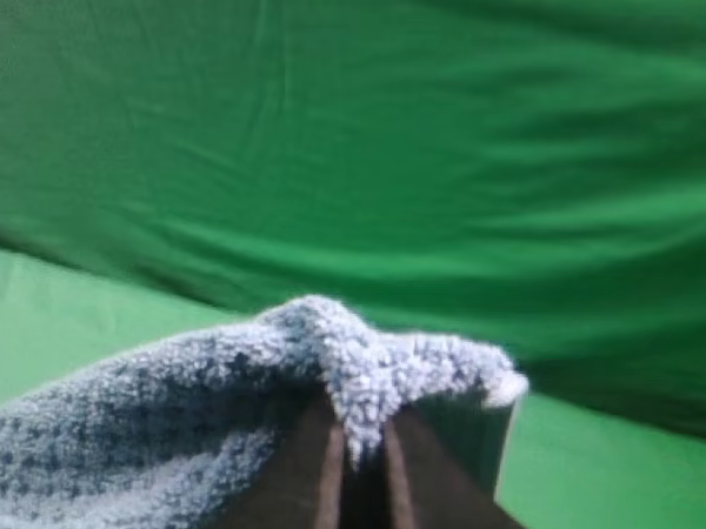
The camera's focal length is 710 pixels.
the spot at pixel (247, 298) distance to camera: 62.8 cm
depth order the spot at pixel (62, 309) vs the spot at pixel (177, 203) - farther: the spot at pixel (62, 309)
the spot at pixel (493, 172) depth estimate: 45.0 cm
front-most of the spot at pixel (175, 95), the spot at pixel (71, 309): the spot at pixel (175, 95)
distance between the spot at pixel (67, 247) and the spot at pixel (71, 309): 7.3 cm
